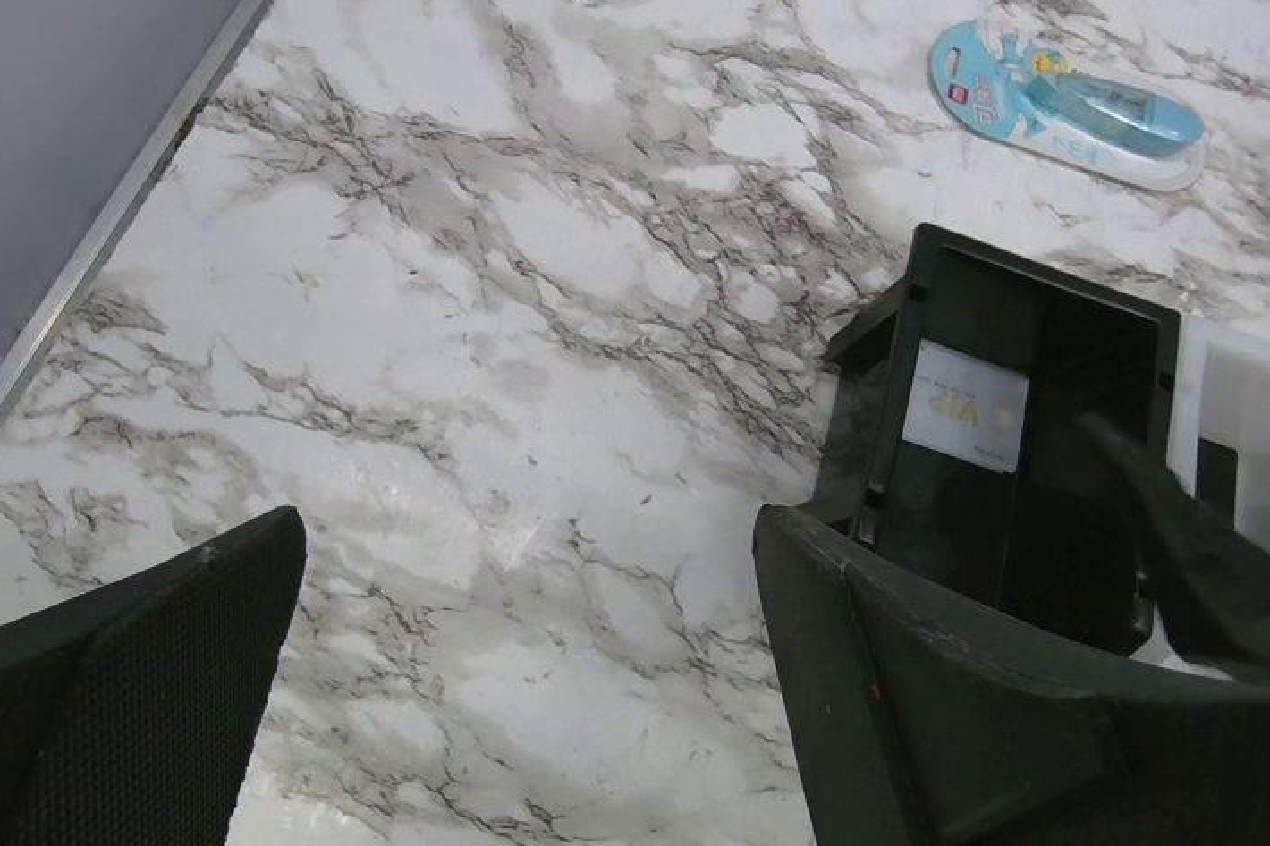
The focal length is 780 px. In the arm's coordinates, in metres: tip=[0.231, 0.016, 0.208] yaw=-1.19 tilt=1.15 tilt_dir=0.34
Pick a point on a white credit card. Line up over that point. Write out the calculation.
White credit card: pixel (968, 399)
Going straight down, the gripper lands at: (498, 590)
Offset right in the image ≈ 0.233 m
Offset up in the image ≈ 0.094 m
Image right, in the arm's axes = (cos(yaw), sin(yaw)) = (cos(-1.19), sin(-1.19)) = (0.372, -0.928)
Image up, in the arm's axes = (-sin(yaw), cos(yaw)) = (0.928, 0.372)
Move = offset right * image right + offset up * image up = 0.233 * (0.372, -0.928) + 0.094 * (0.928, 0.372) = (0.174, -0.181) m
Goal = tip + move = (0.231, 0.016) + (0.174, -0.181) = (0.405, -0.165) m
Distance to move = sqrt(0.174^2 + (-0.181)^2) = 0.251 m
Lined up already (within 0.02 m)? 0.251 >= 0.02, so no
